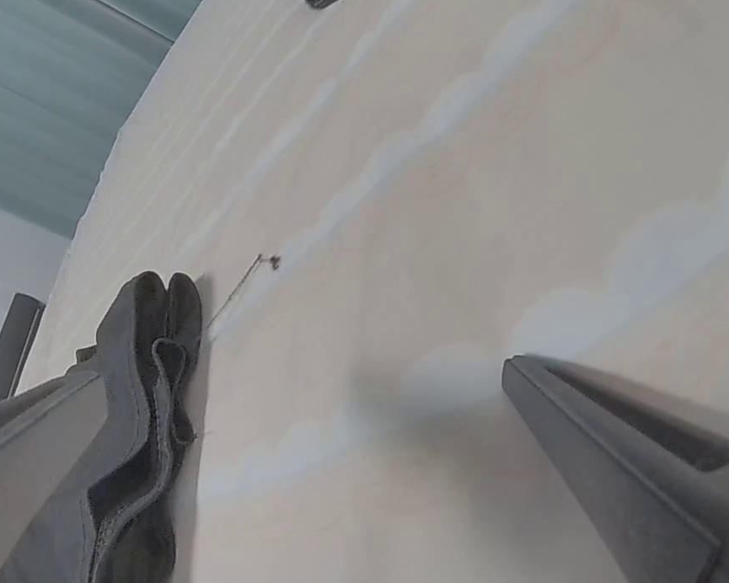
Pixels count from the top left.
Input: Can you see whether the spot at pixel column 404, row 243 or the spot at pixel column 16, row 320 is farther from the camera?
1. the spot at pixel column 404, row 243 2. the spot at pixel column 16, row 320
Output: 2.
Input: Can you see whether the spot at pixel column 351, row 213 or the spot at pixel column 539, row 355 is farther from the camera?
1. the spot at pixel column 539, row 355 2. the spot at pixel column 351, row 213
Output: 2.
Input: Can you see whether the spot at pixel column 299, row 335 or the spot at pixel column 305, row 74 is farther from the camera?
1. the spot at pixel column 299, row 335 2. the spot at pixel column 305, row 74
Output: 2.
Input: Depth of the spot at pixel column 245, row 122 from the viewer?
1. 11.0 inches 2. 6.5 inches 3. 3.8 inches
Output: 1.
